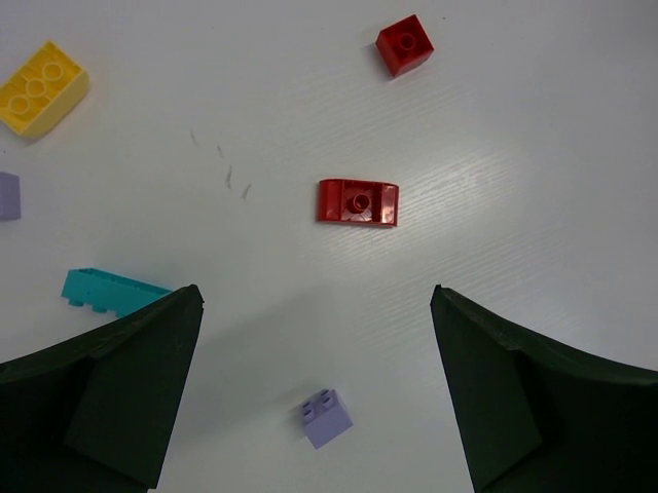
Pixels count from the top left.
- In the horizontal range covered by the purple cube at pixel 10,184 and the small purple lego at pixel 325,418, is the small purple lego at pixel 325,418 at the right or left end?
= right
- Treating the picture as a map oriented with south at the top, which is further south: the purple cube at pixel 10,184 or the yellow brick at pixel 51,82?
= the yellow brick
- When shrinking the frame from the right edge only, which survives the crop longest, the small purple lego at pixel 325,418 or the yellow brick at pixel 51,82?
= the yellow brick
